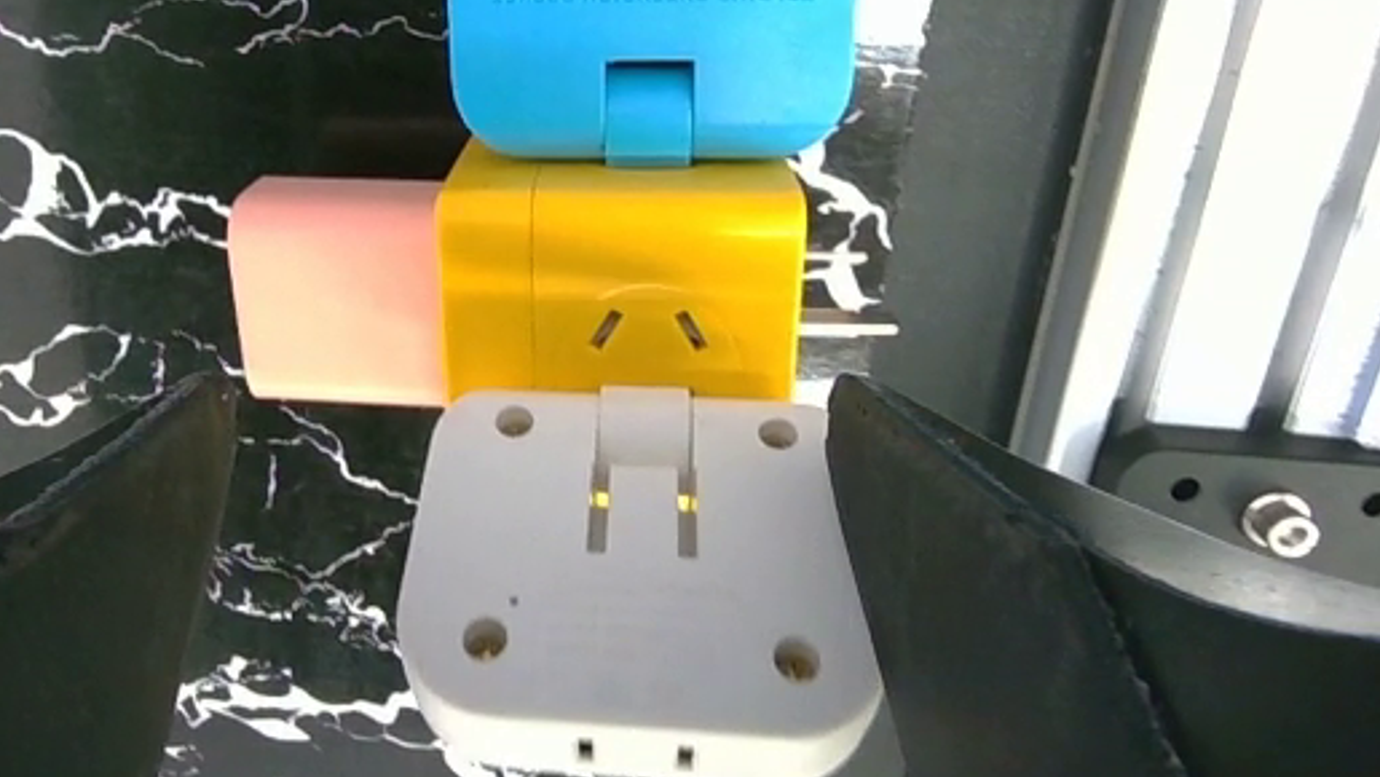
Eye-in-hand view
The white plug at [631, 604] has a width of 56 millimetres.
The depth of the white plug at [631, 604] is 130 millimetres.
